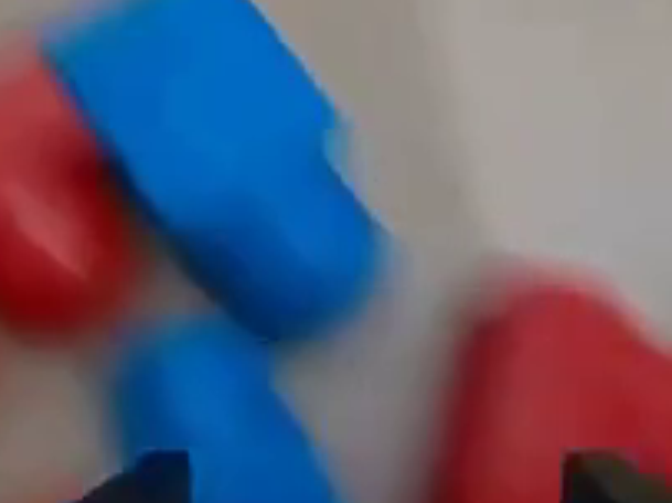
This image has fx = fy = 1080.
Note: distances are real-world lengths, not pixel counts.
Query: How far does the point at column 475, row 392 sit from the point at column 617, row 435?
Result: The actual distance between the point at column 617, row 435 and the point at column 475, row 392 is close to 0.021 m.
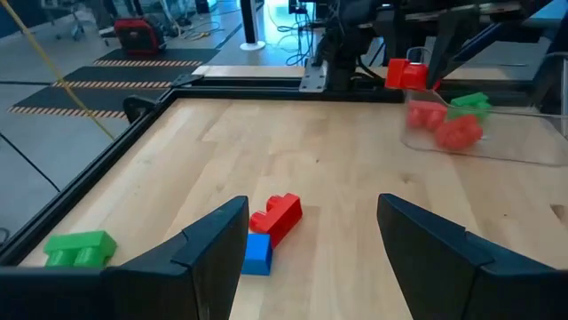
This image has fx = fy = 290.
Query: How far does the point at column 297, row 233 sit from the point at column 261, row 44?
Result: The actual distance between the point at column 261, row 44 and the point at column 297, row 233 is close to 3.627 m.
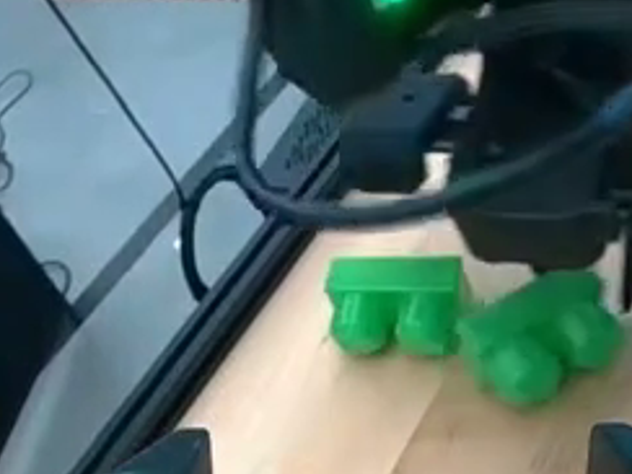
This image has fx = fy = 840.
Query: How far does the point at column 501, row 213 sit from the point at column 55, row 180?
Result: The actual distance between the point at column 55, row 180 and the point at column 501, row 213 is close to 2.265 m.
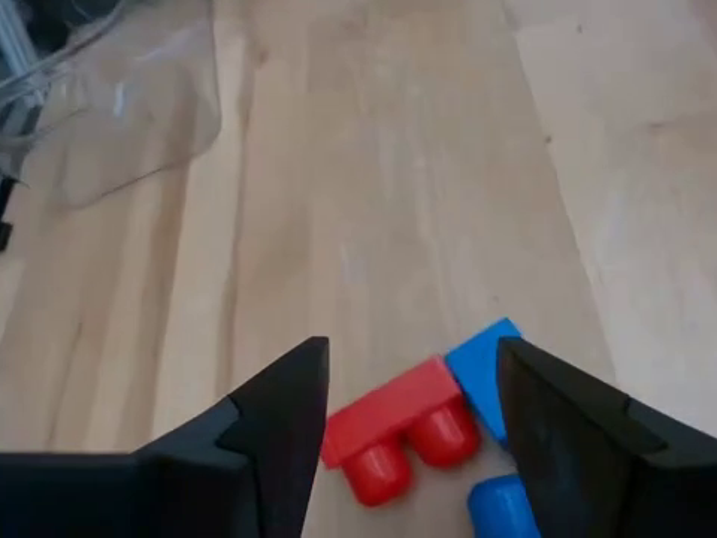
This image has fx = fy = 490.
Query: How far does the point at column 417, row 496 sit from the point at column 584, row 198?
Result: The actual distance between the point at column 584, row 198 and the point at column 417, row 496 is close to 0.164 m.
